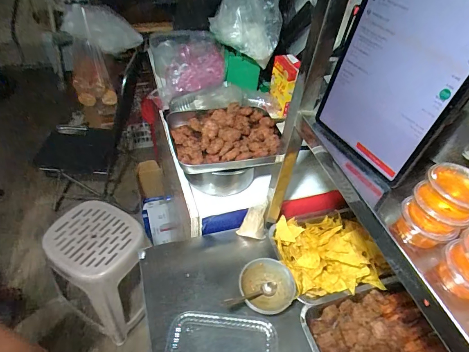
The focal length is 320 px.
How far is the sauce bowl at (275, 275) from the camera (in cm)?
66.2
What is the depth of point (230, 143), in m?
0.71
